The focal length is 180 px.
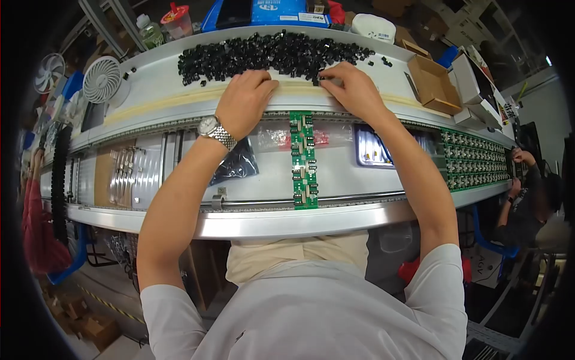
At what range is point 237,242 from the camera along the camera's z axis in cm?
48.1

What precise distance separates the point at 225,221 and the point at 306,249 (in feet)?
0.850

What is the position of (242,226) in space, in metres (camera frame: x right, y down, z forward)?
(-0.090, 0.081, 0.297)

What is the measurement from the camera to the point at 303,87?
33.6 cm

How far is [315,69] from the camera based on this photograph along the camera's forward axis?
332mm

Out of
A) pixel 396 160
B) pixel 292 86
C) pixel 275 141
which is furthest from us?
pixel 275 141

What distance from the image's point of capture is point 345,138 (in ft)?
1.446

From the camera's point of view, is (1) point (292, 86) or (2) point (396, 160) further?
(1) point (292, 86)

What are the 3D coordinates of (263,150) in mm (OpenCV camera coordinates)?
(-78, -66, 428)

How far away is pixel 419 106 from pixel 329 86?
0.853ft

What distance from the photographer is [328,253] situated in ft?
1.583

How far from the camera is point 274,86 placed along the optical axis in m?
0.302

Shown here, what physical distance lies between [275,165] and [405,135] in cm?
28.8

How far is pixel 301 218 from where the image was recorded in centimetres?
30.9

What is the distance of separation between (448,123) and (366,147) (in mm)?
287

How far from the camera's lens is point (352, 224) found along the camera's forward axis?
1.040 feet

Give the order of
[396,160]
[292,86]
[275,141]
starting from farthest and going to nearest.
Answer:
[275,141], [292,86], [396,160]

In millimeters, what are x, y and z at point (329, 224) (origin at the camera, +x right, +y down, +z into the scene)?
(57, 79, 313)

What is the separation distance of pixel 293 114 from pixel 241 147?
0.152 m

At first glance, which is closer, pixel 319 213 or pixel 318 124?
pixel 319 213

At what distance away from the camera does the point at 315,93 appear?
342 mm

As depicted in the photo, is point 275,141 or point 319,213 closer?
point 319,213

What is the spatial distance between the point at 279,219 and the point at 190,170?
0.543 feet
